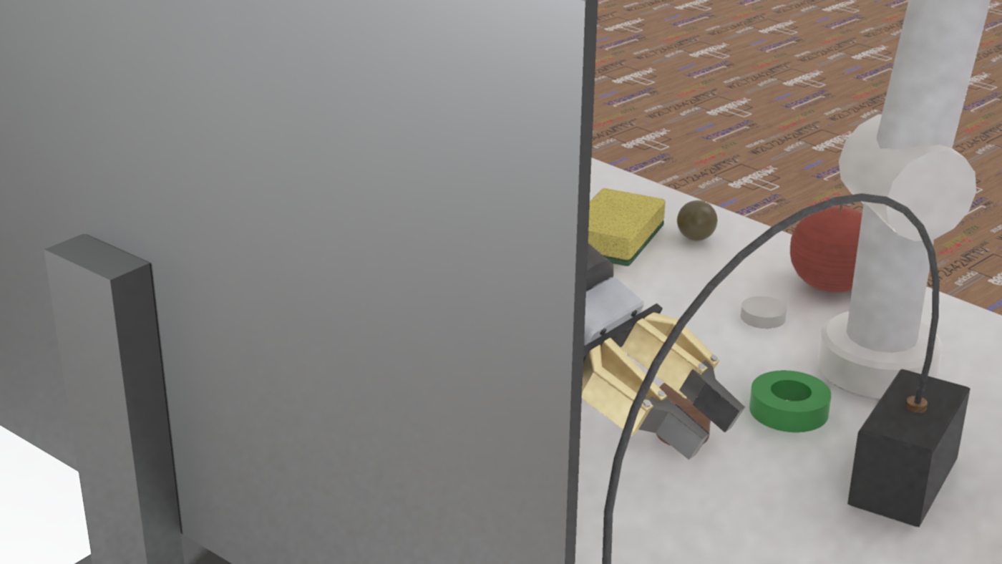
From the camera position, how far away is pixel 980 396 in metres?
1.17

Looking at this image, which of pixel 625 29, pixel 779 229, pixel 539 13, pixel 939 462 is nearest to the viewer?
pixel 539 13

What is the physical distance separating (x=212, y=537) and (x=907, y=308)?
600 millimetres

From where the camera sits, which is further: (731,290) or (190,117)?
(731,290)

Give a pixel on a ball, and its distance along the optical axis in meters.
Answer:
[697,220], 1.393 meters

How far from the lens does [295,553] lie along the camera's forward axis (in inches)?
29.87

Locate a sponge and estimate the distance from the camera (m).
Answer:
[623, 223], 1.384 m

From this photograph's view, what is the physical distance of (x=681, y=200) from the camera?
1503 millimetres

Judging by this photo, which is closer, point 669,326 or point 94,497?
point 94,497

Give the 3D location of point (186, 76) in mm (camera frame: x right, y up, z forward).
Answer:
(-146, 96, 671)

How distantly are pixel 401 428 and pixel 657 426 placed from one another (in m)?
0.25

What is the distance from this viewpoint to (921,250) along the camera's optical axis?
44.05 inches

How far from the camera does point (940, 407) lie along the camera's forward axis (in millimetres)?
1029

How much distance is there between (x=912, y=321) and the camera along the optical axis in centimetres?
115.0

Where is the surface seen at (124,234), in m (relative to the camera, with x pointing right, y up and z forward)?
(-0.196, 0.025, 0.753)

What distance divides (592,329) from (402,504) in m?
0.23

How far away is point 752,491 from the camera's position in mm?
1048

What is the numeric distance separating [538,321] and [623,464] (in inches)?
20.22

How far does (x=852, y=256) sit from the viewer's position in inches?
50.31
